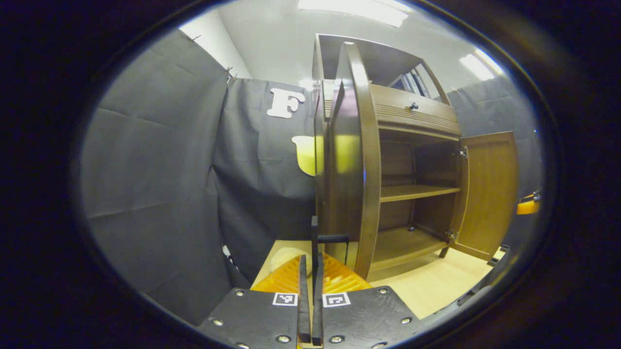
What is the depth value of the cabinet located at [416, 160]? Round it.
approximately 29 inches
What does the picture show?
A fisheye view of a gripper in front of a brown wooden cabinet with its doors open, beside dark sheeting with a white letter F on it.
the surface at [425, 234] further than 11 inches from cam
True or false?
true
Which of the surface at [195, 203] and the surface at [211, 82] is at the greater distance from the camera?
the surface at [211, 82]
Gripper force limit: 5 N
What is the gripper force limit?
5 N
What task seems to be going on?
Opening or closing a cabinet door
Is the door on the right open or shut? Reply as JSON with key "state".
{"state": "open"}
